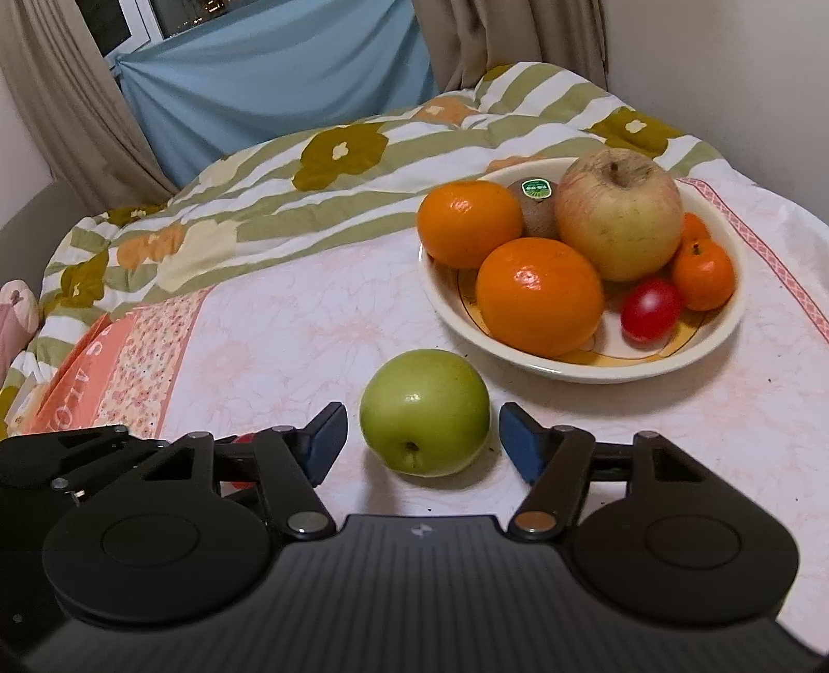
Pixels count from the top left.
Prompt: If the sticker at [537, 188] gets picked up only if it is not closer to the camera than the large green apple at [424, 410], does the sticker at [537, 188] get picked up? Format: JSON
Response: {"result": "yes"}

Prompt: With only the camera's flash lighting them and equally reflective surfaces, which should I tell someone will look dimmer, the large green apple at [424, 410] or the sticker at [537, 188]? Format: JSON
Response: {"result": "the sticker"}

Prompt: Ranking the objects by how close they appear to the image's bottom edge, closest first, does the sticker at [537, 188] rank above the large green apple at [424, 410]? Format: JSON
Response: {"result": "no"}

